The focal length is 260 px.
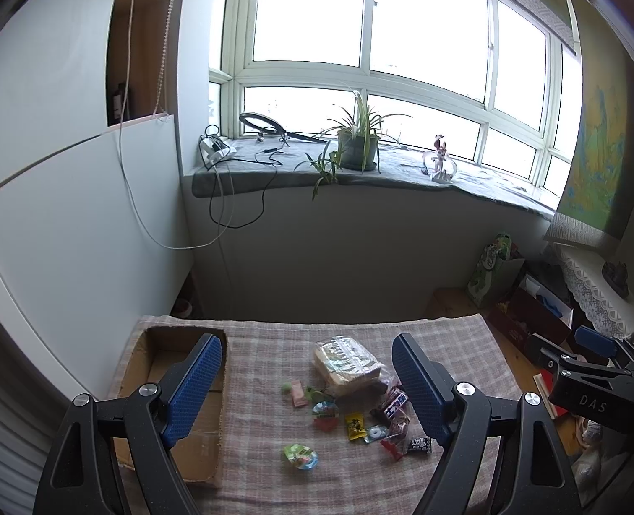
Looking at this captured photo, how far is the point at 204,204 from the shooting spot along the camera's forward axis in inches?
28.73

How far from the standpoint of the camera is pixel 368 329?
505mm

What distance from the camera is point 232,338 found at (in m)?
0.457

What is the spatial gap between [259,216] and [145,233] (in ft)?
1.154

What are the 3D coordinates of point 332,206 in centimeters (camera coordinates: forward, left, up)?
(77.3, -4.6, 15.3)

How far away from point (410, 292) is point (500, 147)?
1420 millimetres

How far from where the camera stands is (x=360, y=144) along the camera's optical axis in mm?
714

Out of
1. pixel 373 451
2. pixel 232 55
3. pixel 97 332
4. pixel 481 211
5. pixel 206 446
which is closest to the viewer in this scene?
pixel 206 446

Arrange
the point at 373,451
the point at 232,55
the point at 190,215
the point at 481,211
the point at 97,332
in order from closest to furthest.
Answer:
the point at 373,451 < the point at 97,332 < the point at 190,215 < the point at 481,211 < the point at 232,55

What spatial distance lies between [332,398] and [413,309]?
80.8cm

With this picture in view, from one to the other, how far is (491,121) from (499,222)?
1.009 m

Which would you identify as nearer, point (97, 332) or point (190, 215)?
point (97, 332)

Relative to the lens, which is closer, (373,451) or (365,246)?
(373,451)

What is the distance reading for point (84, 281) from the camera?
29.9 centimetres

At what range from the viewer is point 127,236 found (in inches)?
17.16

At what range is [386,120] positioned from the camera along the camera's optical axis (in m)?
1.345

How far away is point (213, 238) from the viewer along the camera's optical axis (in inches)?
31.18

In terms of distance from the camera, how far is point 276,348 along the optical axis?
452mm

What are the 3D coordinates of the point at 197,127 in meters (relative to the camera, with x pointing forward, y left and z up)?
(0.740, 0.404, 0.452)

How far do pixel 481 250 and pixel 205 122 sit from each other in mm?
1192

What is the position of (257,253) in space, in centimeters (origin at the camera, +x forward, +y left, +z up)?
(83.6, 19.5, 1.5)

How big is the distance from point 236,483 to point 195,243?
0.737 metres

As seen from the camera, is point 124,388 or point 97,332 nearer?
point 124,388
